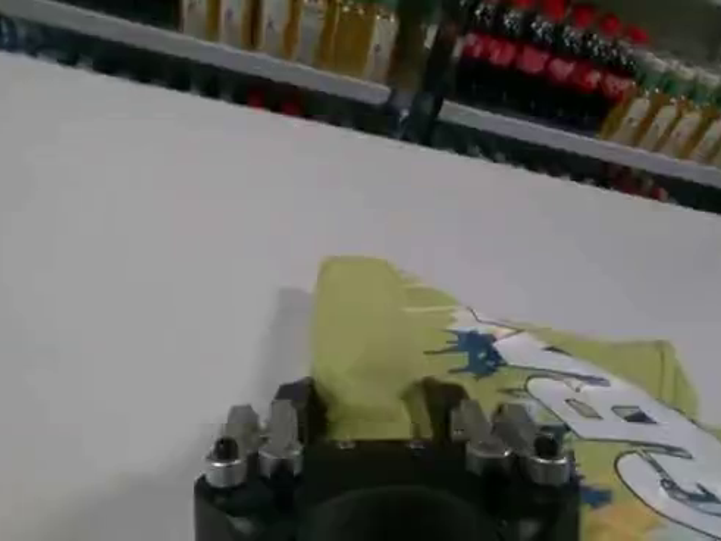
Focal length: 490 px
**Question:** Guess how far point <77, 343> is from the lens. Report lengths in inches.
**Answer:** about 8.4 in

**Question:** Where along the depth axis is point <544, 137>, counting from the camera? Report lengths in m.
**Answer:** about 1.105 m

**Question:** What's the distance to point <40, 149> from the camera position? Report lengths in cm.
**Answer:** about 33.2 cm

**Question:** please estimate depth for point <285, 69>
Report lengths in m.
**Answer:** about 0.942 m

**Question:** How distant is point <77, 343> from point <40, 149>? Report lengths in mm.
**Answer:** about 194 mm

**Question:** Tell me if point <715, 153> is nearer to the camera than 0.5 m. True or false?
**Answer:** false

